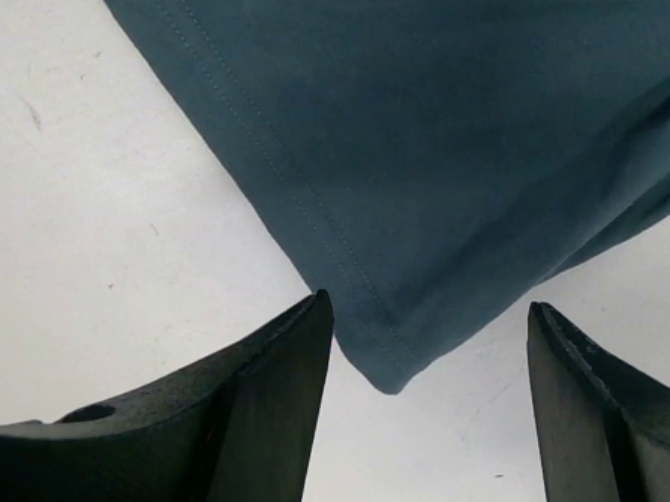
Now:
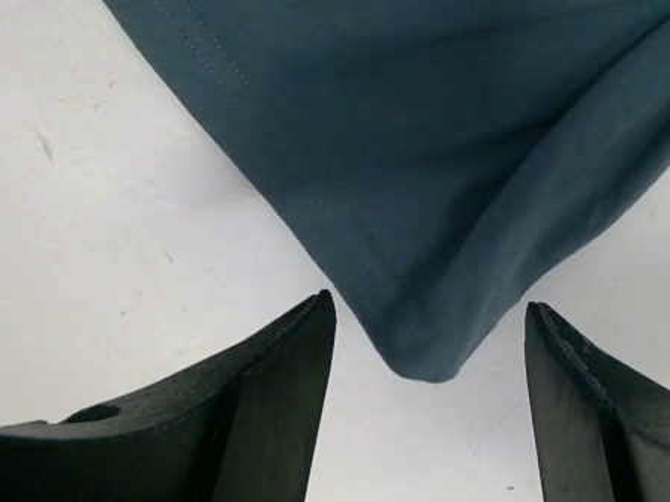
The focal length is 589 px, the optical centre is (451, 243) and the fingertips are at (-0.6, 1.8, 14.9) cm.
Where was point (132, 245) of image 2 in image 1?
[118, 216]
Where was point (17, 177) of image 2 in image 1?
[6, 146]
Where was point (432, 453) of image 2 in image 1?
[419, 438]
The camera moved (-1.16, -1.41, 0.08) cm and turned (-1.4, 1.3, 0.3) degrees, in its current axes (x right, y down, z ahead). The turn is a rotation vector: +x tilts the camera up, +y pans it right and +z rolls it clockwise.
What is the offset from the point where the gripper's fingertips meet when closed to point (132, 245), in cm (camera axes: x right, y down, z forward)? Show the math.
Same point in image 1: (118, 216)
Lens distortion: small
With the camera's turn undone = (118, 216) rotated by (1.4, -1.3, -0.3) degrees = (99, 203)
Shift in y = 203 − 245 = -42 px
Pixels from centre = 203 − 243 = -40 px
Depth = (focal length × move down − pixels from centre × move ahead) ÷ shift = (589 × (-1.41) − (-40) × 0.08) ÷ (-42) = (-830.49 − (-3.2)) ÷ (-42) = -827.29 ÷ (-42) = 19.7 cm
Right of the camera = (x − centre x) × depth ÷ focal length = (132 − 451) × 19.7 ÷ 589 = -10.7 cm
Down from the camera = (y − centre y) × depth ÷ focal length = (245 − 243) × 19.7 ÷ 589 = 0.1 cm
From the fingertips = (right, down, depth) − fingertips = (-10.7, 0.1, 19.7) − (-0.6, 1.8, 14.9) = (-10.1, -1.7, 4.8) cm
Between the fingers? no
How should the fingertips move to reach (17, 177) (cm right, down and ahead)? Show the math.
Same point in image 1: (6, 146)
Lens distortion: small
With the camera's turn undone = (6, 146) rotated by (1.4, -1.3, -0.3) degrees = (-18, 132)
Shift in y = 132 − 177 = -45 px
Pixels from centre = 132 − 243 = -111 px
Depth = (focal length × move down − pixels from centre × move ahead) ÷ shift = (589 × (-1.41) − (-111) × 0.08) ÷ (-45) = (-830.49 − (-8.88)) ÷ (-45) = -821.61 ÷ (-45) = 18.3 cm
Right of the camera ≈ -13.7 cm
Down from the camera ≈ -2.1 cm
From the fingertips = (right, down, depth) − fingertips = (-13.7, -2.1, 18.3) − (-0.6, 1.8, 14.9) = (-13.1, -3.9, 3.4) cm
Between the fingers? no
